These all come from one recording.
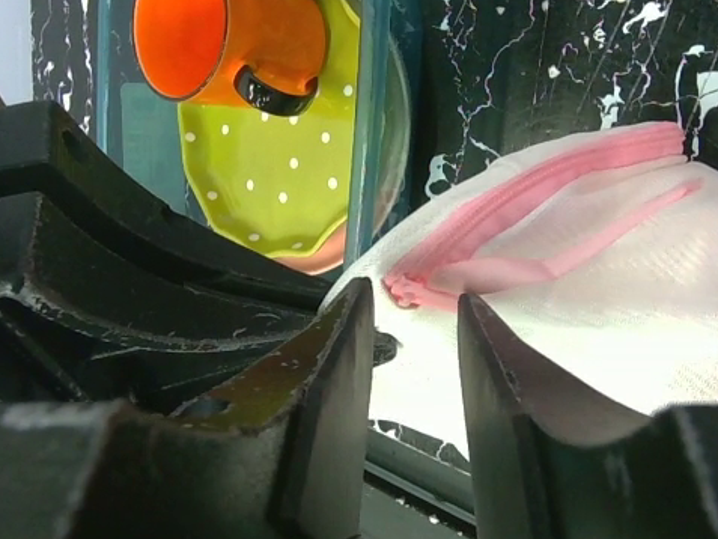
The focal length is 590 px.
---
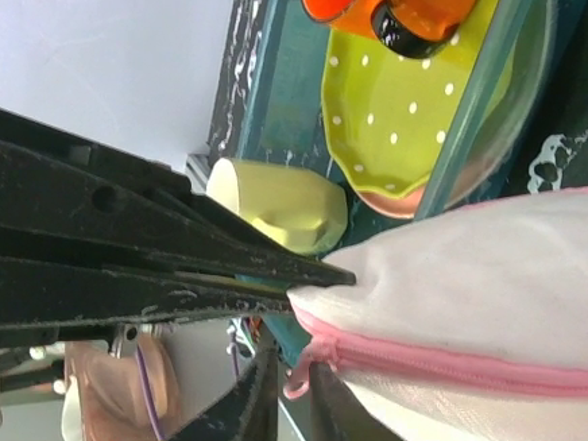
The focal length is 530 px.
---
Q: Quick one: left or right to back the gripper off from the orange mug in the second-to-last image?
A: Right
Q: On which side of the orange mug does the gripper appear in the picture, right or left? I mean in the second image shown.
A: Left
